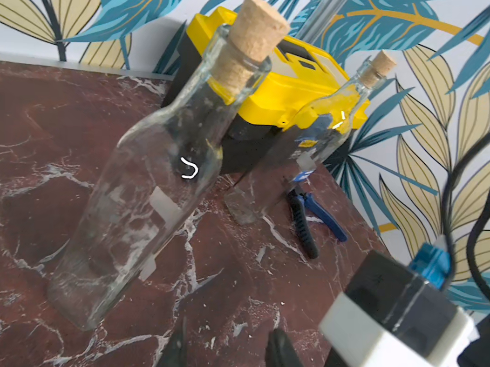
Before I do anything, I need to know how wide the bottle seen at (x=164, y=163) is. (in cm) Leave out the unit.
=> 5.3
